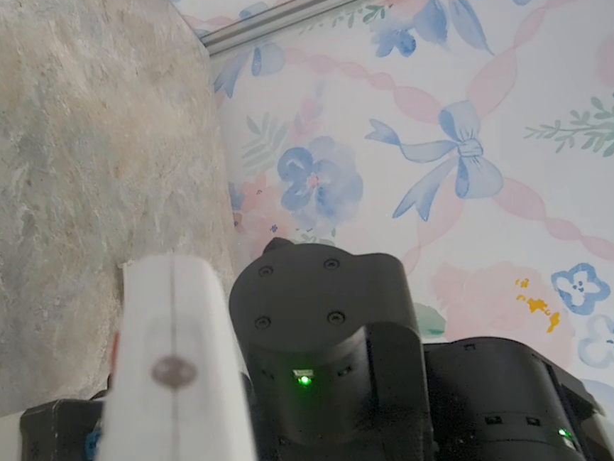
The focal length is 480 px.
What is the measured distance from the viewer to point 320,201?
0.848 metres

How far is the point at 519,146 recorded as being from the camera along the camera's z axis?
0.811 m

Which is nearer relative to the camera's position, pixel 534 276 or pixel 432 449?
pixel 432 449

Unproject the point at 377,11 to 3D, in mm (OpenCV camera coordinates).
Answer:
(104, -340, 861)

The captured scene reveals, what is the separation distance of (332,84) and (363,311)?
0.721 m

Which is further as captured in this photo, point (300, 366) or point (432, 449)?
point (432, 449)

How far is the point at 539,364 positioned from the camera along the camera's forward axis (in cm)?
26.5

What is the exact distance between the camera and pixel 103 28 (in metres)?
0.459

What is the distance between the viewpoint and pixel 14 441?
0.159 meters

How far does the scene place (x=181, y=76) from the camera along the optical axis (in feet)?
2.205

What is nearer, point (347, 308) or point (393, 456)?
point (347, 308)

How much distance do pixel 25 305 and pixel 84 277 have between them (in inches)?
2.92

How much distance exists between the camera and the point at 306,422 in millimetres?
207

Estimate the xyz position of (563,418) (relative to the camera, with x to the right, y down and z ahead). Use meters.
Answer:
(0.105, 0.076, 0.246)

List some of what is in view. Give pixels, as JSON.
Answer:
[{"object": "remote", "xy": [174, 460]}]

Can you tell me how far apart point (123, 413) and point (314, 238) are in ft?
2.583

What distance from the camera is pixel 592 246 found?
0.783 m

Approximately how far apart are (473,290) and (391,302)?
641 mm
